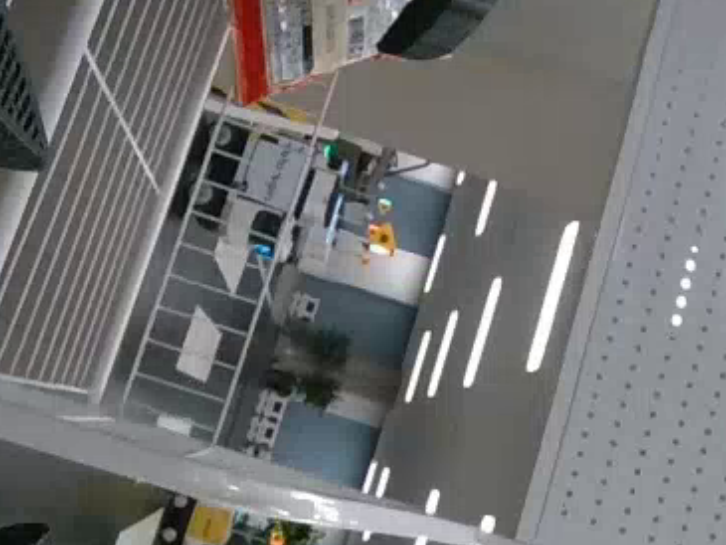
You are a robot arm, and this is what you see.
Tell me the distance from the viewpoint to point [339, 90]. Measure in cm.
225.5 centimetres
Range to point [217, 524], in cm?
776.0 centimetres
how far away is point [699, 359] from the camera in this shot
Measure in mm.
640 millimetres
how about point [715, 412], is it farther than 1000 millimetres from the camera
No
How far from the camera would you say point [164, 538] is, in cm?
769.7 centimetres
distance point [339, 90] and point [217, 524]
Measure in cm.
646.2 centimetres
